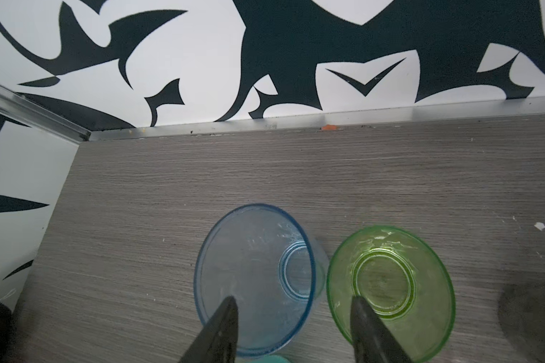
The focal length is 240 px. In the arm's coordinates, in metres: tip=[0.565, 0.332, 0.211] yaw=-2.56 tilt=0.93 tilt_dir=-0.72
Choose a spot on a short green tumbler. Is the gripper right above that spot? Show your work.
Short green tumbler: at (384, 267)
Where the gripper would land: (337, 295)
Gap right in the image ≈ 0.036 m
Gap up in the image ≈ 0.022 m
Image right, in the arm's axes = (cos(yaw), sin(yaw)) = (cos(-2.56), sin(-2.56)) = (-0.836, -0.549)
Image up, in the arm's axes = (-sin(yaw), cos(yaw)) = (0.549, -0.836)
Move = gap right × image right + gap up × image up = 0.036 × (-0.836, -0.549) + 0.022 × (0.549, -0.836) = (-0.018, -0.038) m
Target = tip + move = (0.565, 0.332) + (-0.018, -0.038) = (0.547, 0.294) m
Distance to move = √((-0.018)² + (-0.038)²) = 0.042 m
Lined up (within 0.02 m)? 0.042 ≥ 0.02, so no
